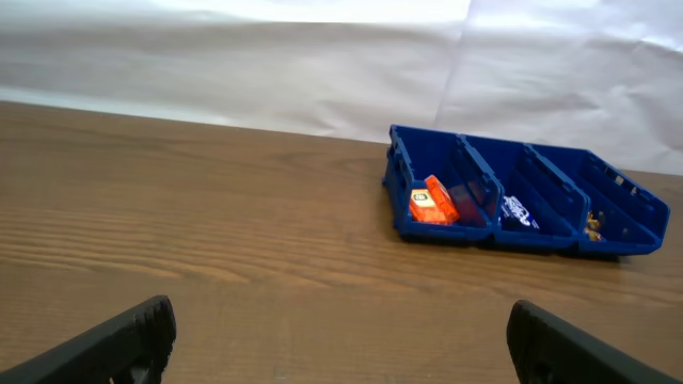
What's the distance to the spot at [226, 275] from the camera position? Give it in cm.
32.2
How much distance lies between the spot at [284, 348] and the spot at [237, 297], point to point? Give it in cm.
6.5
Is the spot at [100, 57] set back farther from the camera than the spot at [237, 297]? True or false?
True.
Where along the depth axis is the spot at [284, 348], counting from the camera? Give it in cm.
26.8
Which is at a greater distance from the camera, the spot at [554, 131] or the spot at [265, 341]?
spot at [554, 131]
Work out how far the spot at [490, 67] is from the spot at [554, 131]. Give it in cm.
18.4
